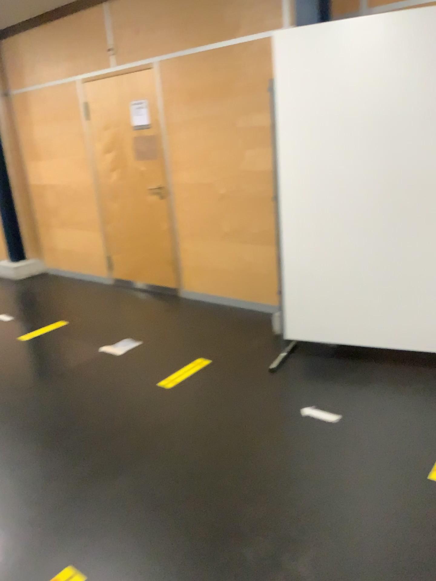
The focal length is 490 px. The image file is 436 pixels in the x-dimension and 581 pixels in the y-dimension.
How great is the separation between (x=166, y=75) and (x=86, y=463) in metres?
3.13

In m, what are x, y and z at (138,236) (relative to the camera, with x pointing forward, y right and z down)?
(4.58, -0.74, -0.45)

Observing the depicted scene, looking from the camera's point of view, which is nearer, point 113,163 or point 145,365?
point 145,365

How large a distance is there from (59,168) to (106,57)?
4.04ft

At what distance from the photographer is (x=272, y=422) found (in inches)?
98.7

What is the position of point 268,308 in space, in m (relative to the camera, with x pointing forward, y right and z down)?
(3.99, 0.42, 0.20)

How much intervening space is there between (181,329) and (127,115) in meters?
1.95

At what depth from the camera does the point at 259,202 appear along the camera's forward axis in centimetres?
385

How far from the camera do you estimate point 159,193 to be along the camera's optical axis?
435 cm

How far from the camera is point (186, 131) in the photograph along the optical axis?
403cm

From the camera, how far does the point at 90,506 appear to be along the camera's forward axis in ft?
6.63

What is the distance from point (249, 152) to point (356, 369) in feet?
6.05

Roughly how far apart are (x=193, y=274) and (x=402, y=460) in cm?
265

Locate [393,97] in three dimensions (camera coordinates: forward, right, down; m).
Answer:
(2.51, 0.91, -0.96)

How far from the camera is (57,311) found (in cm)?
445

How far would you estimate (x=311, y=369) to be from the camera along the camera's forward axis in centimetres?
301

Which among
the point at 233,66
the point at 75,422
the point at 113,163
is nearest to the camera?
the point at 75,422

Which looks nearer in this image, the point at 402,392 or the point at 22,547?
the point at 22,547

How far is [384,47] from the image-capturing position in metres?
2.44

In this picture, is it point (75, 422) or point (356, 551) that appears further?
point (75, 422)

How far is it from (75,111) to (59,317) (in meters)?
1.98

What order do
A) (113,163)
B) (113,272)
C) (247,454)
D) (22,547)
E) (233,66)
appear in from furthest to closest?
(113,272)
(113,163)
(233,66)
(247,454)
(22,547)

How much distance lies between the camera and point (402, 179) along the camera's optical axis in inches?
103
